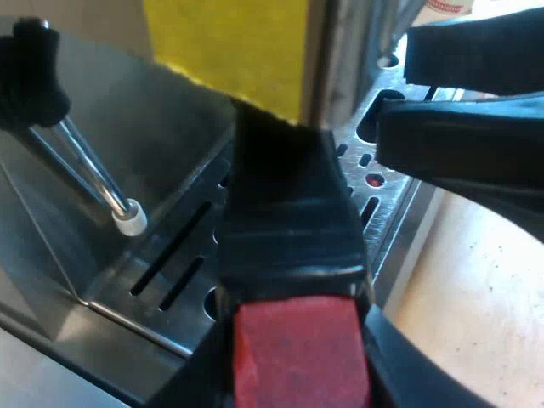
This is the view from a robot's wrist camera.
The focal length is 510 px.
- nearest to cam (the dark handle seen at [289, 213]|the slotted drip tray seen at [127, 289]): dark handle
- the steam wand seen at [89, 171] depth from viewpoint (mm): 204
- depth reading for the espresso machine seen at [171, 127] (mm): 263
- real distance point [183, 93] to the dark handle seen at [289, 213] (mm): 190
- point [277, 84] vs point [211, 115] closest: point [277, 84]
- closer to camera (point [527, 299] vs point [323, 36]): point [323, 36]
